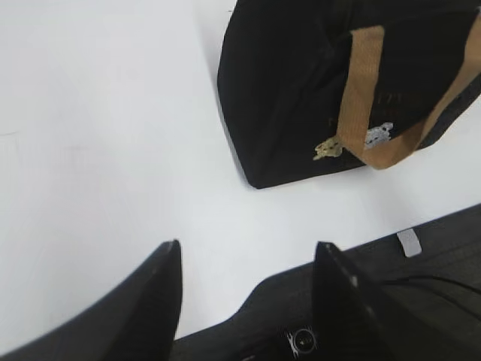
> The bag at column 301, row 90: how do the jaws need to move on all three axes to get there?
Right 40 millimetres / up 31 millimetres / forward 179 millimetres.
